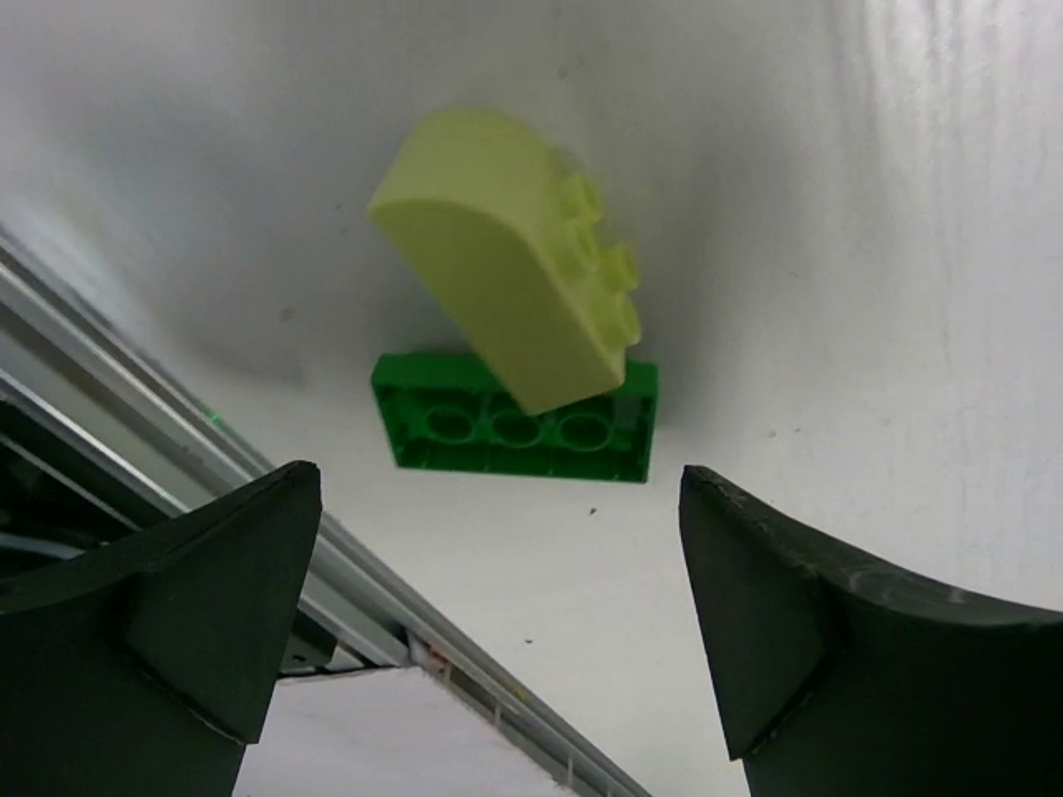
**Question:** In the image, should the green lego located at [449, 414] move up or down to reach the pale yellow-green lego located at [477, 203]?
**Answer:** up

**Question:** The pale yellow-green lego located at [477, 203] is fixed in place. Closer to the camera or farther from it: which way does the green lego located at [449, 414] have to go to reach it?
**Answer:** closer

